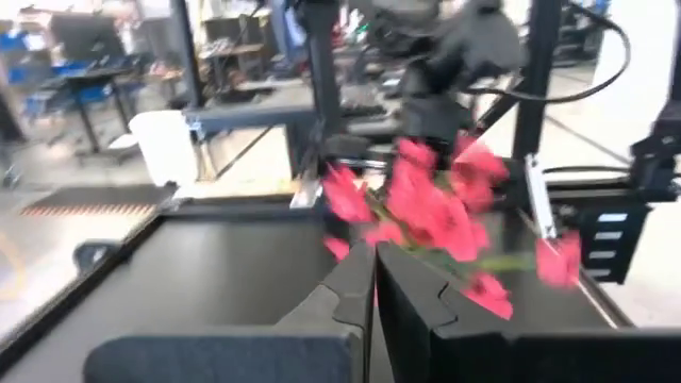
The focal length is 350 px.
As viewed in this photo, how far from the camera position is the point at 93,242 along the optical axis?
1.920 feet

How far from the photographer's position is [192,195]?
30.83 inches

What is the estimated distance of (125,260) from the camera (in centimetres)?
59.4

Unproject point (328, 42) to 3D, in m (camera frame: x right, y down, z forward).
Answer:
(-0.025, -0.248, 0.557)

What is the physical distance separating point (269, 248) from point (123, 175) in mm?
3484

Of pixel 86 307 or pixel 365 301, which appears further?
pixel 86 307

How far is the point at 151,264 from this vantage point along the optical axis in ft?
1.884

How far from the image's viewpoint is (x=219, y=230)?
2.162 ft

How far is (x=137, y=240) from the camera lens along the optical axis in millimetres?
636

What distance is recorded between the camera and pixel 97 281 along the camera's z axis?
1.786 ft

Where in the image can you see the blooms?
(436, 207)

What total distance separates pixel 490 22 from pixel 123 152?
14.432 ft

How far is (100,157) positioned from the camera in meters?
3.898

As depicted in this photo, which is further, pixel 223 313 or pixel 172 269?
pixel 172 269

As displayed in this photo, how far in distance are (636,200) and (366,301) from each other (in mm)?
793

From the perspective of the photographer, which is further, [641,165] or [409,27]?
[641,165]

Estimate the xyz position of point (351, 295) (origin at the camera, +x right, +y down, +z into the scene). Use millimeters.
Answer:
(2, 20, 69)

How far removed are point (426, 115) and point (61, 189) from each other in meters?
3.933
